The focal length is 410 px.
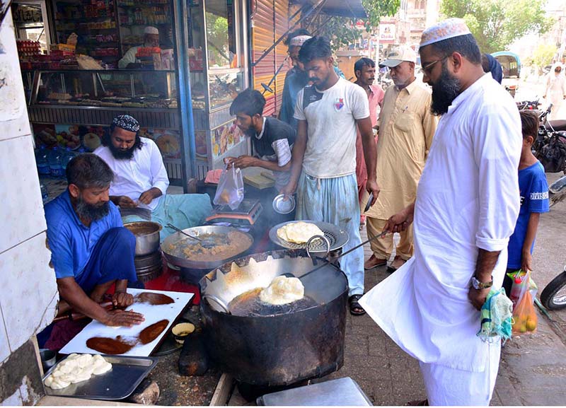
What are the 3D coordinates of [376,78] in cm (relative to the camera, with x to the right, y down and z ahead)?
(612, -817, 2678)

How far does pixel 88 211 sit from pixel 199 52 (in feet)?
14.5

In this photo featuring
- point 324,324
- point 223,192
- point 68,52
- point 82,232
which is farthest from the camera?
point 68,52

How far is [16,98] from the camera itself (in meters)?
1.73

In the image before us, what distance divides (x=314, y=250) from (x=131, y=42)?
7.62 m

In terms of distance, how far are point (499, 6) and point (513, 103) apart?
34671 millimetres

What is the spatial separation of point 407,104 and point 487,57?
830 millimetres

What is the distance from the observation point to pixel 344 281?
274cm

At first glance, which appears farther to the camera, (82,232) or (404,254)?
(404,254)

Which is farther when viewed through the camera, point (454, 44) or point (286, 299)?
point (286, 299)

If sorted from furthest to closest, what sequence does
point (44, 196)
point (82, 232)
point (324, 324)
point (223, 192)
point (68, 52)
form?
point (68, 52)
point (44, 196)
point (223, 192)
point (82, 232)
point (324, 324)

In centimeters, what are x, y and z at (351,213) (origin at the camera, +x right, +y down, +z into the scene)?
(65, 9, 388)

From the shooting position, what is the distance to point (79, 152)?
7.29m

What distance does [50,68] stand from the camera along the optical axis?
7113mm

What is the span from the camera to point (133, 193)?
4.47 metres

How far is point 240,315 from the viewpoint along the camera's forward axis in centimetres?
267

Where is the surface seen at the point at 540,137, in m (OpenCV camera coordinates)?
(4.97, -1.28, 7.93)

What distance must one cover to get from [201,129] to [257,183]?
2.05 m

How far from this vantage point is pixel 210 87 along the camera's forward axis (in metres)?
6.57

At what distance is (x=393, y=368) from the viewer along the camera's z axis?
3203 millimetres

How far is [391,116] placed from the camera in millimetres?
4395

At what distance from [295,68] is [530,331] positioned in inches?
176

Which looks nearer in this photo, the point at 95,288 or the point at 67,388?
the point at 67,388
